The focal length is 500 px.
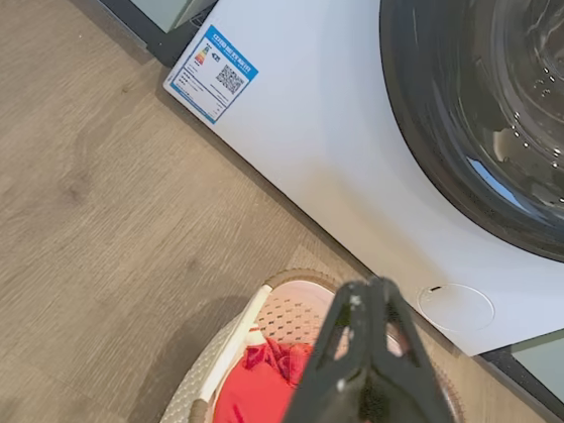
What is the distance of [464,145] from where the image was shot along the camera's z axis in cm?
48.8

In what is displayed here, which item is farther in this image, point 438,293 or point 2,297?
point 438,293

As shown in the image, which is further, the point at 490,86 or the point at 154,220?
the point at 154,220

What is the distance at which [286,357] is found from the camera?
53.8cm

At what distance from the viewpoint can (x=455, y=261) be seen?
633 mm

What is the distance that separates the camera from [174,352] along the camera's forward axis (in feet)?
1.770

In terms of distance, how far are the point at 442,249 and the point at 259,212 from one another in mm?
251

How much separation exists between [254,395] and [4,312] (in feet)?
0.758

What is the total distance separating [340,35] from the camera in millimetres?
503

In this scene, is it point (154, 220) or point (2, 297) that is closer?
point (2, 297)

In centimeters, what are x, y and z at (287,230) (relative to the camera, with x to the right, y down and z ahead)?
(0.9, 2.7, 70.3)

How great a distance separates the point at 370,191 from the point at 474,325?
0.279 meters

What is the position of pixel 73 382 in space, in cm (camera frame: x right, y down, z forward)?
(-18.4, 15.4, 47.9)

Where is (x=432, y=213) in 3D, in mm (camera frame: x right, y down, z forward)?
(186, 2, 596)

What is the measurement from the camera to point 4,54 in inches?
23.56

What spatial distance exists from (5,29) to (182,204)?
26.6 centimetres

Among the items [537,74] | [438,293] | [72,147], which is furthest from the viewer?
[438,293]

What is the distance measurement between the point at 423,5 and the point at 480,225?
24.6 centimetres

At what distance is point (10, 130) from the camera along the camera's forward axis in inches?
22.08

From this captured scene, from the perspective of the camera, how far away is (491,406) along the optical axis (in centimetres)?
79.1

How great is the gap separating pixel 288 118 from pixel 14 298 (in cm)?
32.8

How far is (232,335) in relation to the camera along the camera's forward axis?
1.310 feet

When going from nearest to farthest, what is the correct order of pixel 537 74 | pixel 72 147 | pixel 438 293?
pixel 537 74
pixel 72 147
pixel 438 293
